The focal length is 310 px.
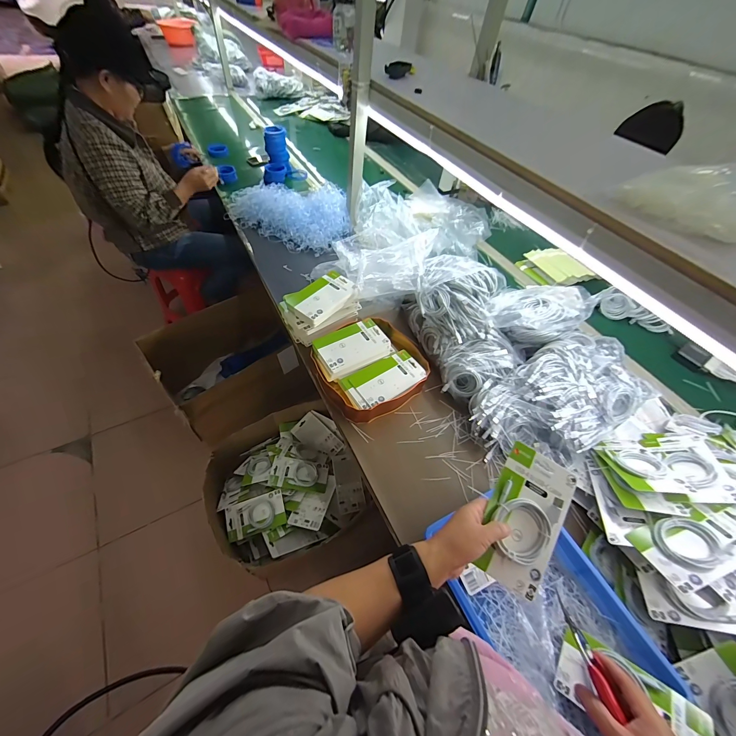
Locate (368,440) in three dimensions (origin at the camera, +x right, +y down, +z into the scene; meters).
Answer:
(0.001, 0.167, 0.717)

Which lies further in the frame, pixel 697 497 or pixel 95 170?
pixel 95 170

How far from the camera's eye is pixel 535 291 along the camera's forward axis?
2.579ft

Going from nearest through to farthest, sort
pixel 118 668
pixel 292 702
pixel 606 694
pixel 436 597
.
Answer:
pixel 292 702
pixel 436 597
pixel 606 694
pixel 118 668

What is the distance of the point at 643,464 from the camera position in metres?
0.61

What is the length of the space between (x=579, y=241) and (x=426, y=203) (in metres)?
0.87

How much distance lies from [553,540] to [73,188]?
1.76m

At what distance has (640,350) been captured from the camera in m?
1.08

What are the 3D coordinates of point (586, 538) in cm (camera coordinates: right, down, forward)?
(44.9, 35.0, 63.6)

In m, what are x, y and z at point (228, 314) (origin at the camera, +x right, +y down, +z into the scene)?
(-0.711, -0.273, 1.582)

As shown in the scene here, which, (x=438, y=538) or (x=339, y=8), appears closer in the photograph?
(x=438, y=538)

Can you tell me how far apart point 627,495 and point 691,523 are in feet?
0.29

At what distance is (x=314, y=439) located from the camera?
1141mm

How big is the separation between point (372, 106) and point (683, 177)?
0.83 m

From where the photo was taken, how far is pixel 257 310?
1.64m

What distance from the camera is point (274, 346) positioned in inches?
68.48

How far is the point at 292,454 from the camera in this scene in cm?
105.3

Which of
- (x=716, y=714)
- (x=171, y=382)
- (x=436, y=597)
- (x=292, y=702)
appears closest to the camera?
(x=292, y=702)

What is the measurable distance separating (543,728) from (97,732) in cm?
137.7

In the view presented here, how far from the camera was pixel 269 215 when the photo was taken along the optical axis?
1.18 meters

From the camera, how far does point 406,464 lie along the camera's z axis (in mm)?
699

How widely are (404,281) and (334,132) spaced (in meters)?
1.62

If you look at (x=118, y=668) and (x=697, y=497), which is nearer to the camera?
(x=697, y=497)
